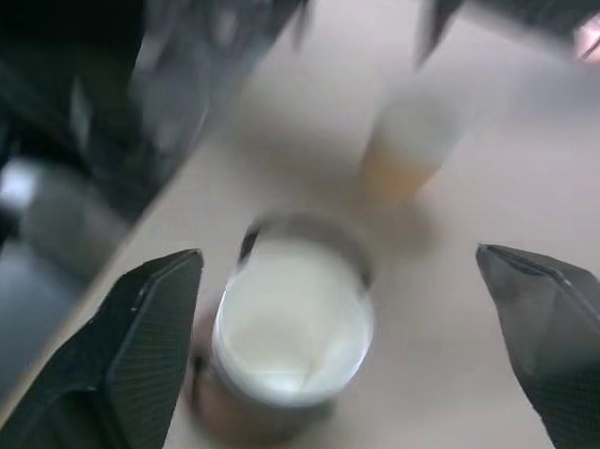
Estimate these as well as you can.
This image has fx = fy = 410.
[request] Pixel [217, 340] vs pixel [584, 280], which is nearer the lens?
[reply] pixel [584, 280]
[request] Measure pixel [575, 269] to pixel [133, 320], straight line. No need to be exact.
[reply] 8 centimetres
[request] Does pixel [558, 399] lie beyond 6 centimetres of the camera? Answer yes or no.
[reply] yes
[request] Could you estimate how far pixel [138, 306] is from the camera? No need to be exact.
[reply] 7 centimetres
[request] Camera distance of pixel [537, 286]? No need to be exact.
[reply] 8 centimetres
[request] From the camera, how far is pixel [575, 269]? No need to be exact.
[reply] 7 centimetres
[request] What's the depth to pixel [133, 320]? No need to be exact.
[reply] 6 centimetres
